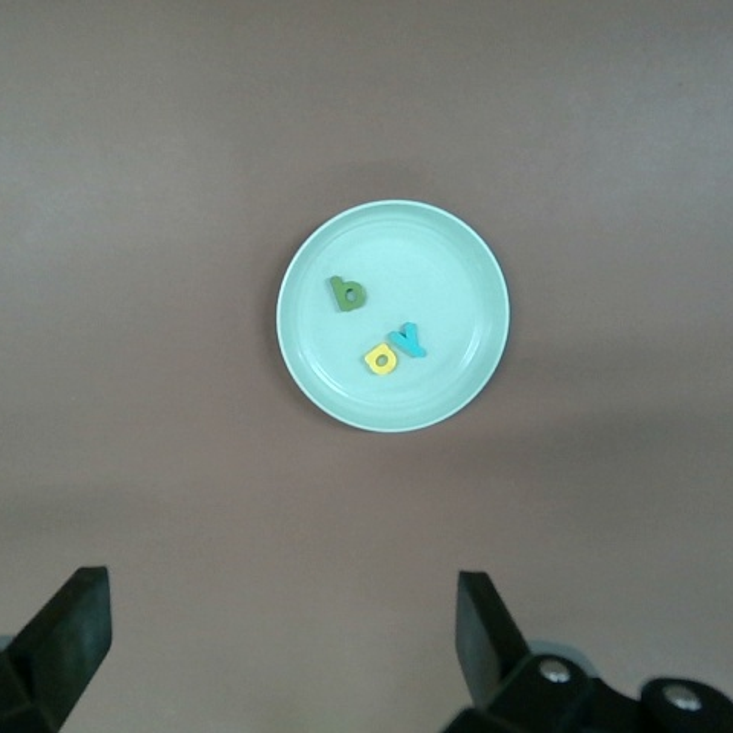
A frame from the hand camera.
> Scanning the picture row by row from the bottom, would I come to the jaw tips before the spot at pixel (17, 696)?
no
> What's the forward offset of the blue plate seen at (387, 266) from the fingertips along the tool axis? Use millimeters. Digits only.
365
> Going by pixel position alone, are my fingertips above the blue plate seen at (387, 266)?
no
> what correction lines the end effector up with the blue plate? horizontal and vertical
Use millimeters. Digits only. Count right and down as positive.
66, -107
